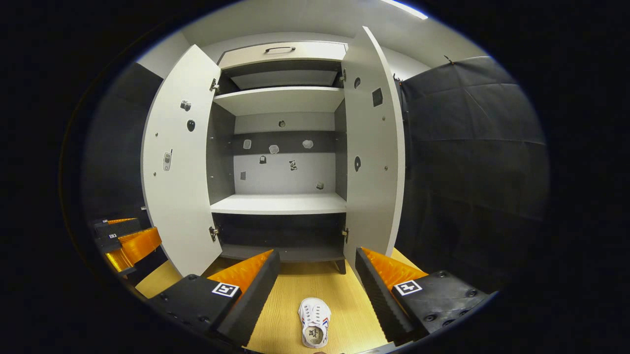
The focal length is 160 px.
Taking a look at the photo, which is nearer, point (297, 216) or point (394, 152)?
point (394, 152)

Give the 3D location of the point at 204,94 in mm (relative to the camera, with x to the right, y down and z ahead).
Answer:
(-371, -328, 341)

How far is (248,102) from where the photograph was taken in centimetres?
51.6

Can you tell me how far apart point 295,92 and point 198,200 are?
514 millimetres

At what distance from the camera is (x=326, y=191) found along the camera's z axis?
0.733m

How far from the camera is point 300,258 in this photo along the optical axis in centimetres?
47.0

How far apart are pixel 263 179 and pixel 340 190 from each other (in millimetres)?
361

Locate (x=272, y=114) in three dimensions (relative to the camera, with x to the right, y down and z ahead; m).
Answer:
(-0.208, -0.364, 0.673)

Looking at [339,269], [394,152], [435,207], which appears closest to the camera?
[394,152]

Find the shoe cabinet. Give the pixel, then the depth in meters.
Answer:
(280, 204), 0.518 meters

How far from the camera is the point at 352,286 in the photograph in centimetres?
43.5

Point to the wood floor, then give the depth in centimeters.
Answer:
(290, 295), 39.1 centimeters

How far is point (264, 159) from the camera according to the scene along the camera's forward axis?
699 millimetres

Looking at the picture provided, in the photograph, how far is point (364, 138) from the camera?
0.325 m

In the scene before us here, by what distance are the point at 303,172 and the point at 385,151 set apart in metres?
0.504

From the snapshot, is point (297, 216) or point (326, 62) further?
point (297, 216)

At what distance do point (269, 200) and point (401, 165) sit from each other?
479 mm

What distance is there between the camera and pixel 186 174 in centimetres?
32.0

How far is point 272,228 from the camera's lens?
70.8 cm
